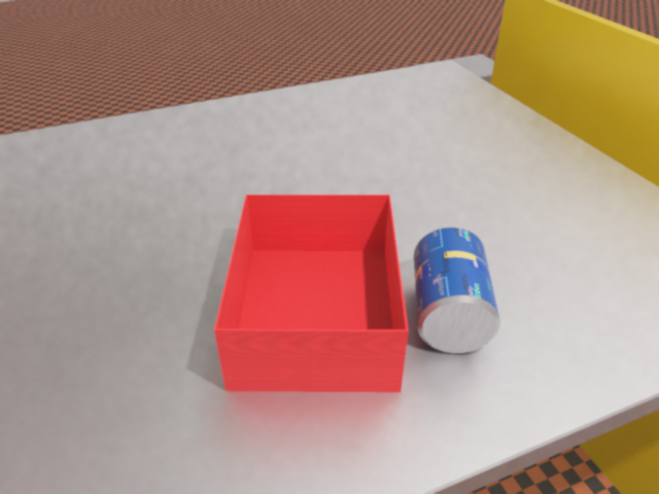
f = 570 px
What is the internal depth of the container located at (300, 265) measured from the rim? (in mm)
77
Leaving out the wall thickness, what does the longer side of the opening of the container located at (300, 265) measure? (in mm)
197
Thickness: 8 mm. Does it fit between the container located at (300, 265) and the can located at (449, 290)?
Yes
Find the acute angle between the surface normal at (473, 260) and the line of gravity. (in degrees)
23
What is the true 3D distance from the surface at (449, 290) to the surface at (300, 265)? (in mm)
197
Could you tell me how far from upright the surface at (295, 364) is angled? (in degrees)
0
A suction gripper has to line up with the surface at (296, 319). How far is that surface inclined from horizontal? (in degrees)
0
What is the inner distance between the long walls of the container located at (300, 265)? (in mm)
153
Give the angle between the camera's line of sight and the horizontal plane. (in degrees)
38
